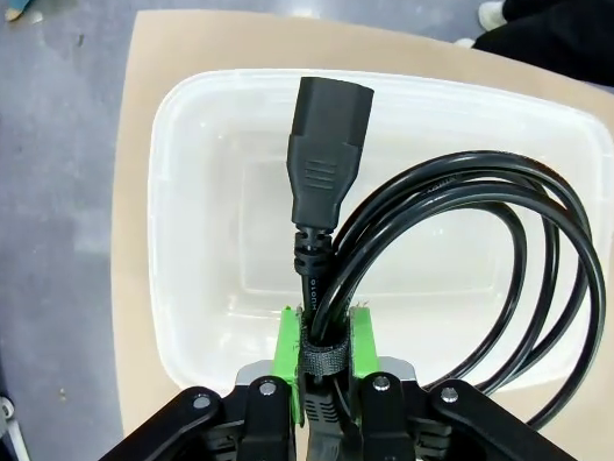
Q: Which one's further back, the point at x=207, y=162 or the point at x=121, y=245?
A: the point at x=121, y=245
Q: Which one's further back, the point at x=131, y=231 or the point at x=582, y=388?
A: the point at x=582, y=388
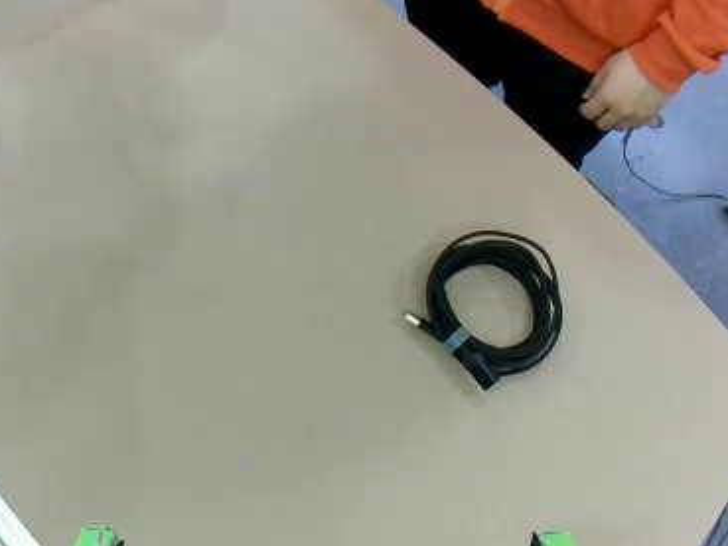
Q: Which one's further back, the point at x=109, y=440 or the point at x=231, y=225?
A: the point at x=231, y=225
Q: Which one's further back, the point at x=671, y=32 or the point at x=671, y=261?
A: the point at x=671, y=261
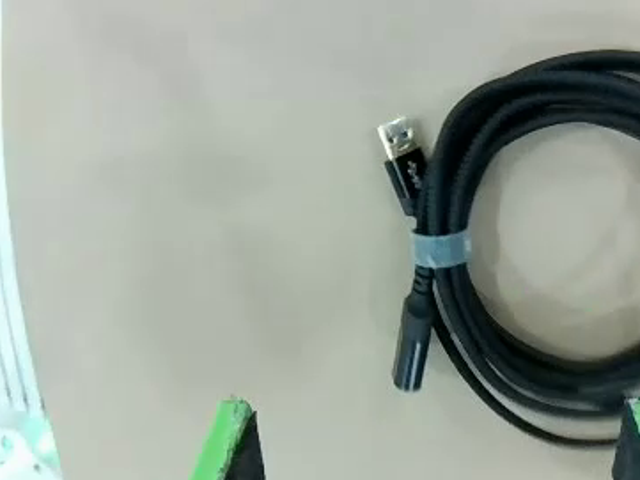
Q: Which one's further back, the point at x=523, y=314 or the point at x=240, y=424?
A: the point at x=523, y=314
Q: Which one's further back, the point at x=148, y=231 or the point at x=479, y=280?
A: the point at x=148, y=231
